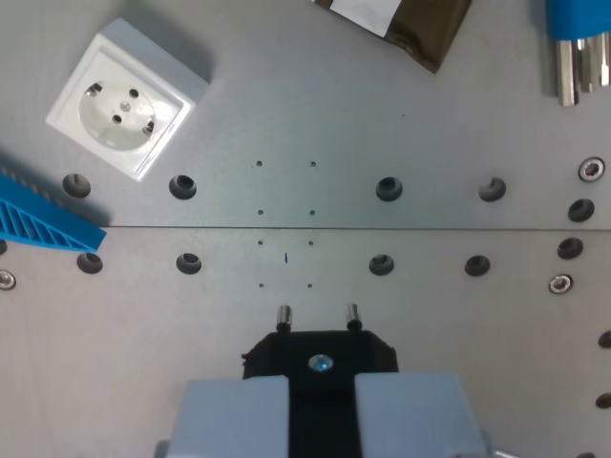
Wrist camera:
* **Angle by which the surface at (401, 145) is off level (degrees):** 0
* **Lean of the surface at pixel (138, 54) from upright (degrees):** 2
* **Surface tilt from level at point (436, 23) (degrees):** 5
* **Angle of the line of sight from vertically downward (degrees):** 27
